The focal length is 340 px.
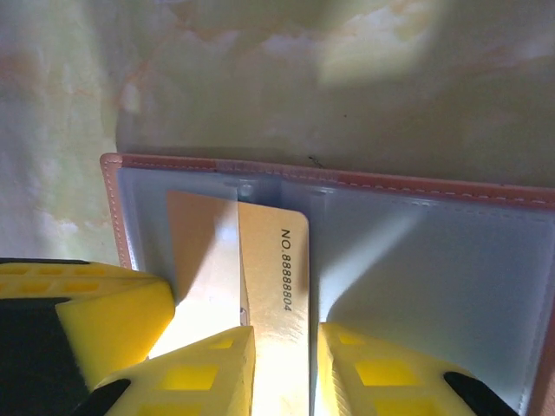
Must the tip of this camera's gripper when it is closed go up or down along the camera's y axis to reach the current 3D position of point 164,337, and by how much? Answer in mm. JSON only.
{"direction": "down", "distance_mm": 21}

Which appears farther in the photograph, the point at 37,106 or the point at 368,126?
the point at 37,106

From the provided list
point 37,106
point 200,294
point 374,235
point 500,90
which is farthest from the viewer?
point 37,106

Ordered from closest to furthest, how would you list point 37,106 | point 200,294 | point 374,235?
point 374,235 → point 200,294 → point 37,106

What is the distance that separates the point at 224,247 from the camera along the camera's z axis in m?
0.115

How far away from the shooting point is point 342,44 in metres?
0.080

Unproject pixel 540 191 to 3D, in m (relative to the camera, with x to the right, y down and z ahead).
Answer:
(0.053, -0.003, 0.068)

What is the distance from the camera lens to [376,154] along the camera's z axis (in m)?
0.084

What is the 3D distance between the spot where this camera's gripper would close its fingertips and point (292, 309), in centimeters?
1.5

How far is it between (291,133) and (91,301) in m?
0.074

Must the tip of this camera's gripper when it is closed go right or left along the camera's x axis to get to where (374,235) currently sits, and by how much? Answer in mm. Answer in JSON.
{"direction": "right", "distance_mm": 23}

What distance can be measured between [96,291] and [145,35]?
8.5cm

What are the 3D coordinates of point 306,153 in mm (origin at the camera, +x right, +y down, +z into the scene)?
(7, -15, 93)

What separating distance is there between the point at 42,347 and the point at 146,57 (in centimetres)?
9.4

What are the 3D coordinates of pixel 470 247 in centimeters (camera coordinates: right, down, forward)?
(4.4, 0.9, 7.7)

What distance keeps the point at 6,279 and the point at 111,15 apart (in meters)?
0.095

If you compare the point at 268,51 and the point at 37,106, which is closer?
the point at 268,51

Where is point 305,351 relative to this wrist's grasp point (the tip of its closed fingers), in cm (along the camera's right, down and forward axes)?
(0.7, 1.0, 1.6)

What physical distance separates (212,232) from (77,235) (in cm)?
10.1

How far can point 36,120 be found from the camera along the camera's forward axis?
0.164 metres

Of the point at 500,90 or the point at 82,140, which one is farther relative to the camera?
the point at 82,140

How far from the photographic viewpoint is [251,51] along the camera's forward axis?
9.4 centimetres

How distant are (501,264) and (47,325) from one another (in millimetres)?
114

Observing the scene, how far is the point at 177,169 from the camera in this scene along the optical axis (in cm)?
11.9

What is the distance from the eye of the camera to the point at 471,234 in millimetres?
76

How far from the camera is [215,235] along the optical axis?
0.115m

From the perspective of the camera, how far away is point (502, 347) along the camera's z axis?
0.079 m
